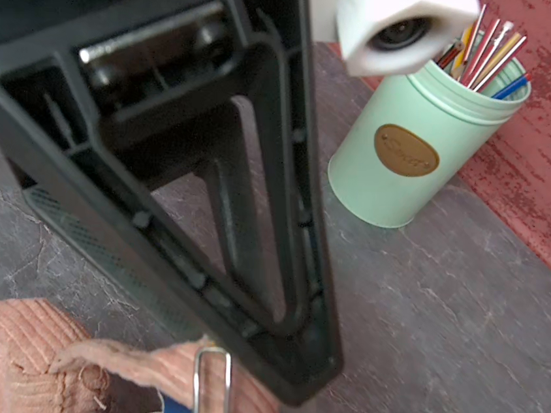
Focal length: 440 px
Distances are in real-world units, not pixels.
<question>how far apart the spot at 421,308 and the spot at 230,327</question>
<answer>38.3 centimeters.</answer>
<question>how far apart the spot at 290,205 and the spot at 298,8</question>
<answer>3.6 centimeters.</answer>
<question>how far apart the spot at 9,39 and the spot at 433,405</question>
<answer>39.4 centimeters.</answer>
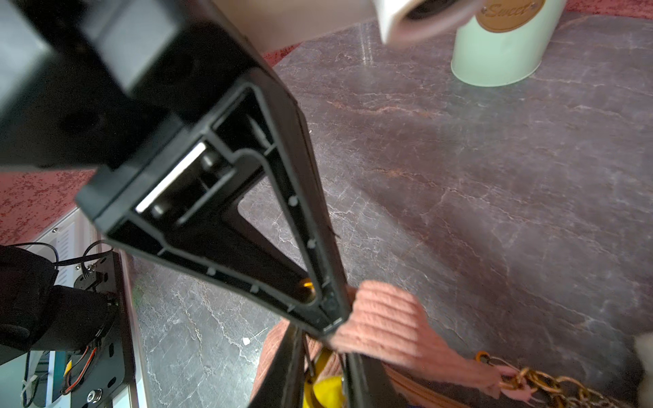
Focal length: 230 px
<question>how far apart the spot at 501,164 and the spot at 546,372</question>
<answer>17.7 centimeters.</answer>
<question>how far apart the spot at 532,221 and the spot at 539,255</question>
<answer>3.0 centimeters.</answer>
<question>how far apart the spot at 435,148 and the spot at 496,116</question>
<answer>8.2 centimeters.</answer>
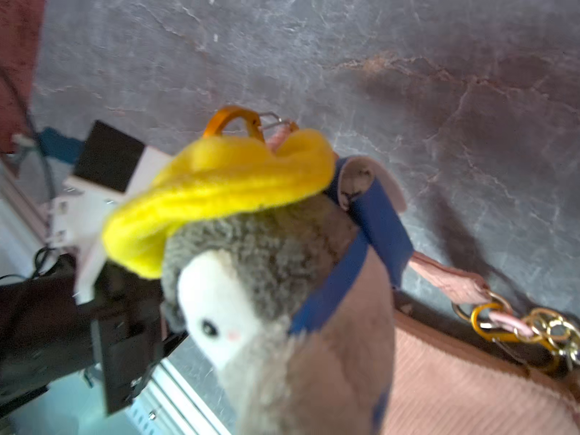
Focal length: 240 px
<question>how far apart the spot at 536,231 and the spot at 442,34</question>
<answer>12.9 centimeters.</answer>
<question>how far apart the spot at 444,352 and the spot at 370,124</question>
<answer>15.1 centimeters.</answer>
<question>how far apart the spot at 568,44 and the spot at 419,222</question>
<answer>12.1 centimeters.</answer>
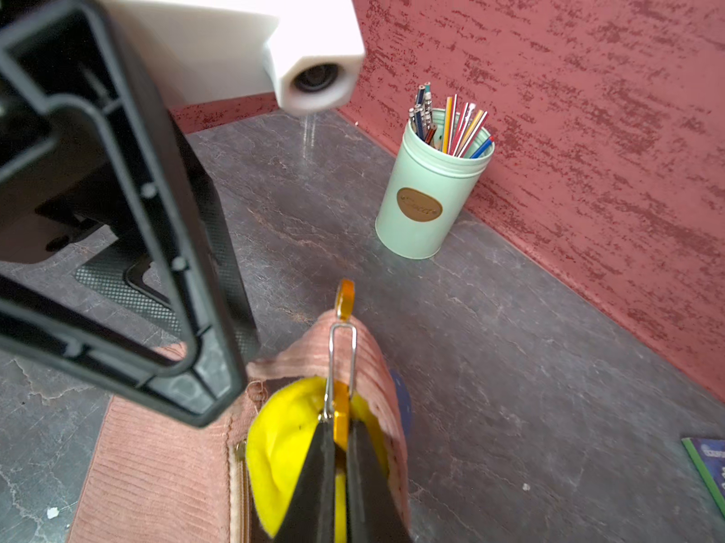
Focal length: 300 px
<question>how far apart the spot at 697,196 and the spot at 230,517</question>
<answer>53.6 centimeters.</answer>
<question>how far apart the spot at 29,453 and the spot at 185,57</question>
<answer>32.3 centimeters.</answer>
<question>how far apart the spot at 40,523 and the spot at 182,224</question>
<answer>30.9 centimeters.</answer>
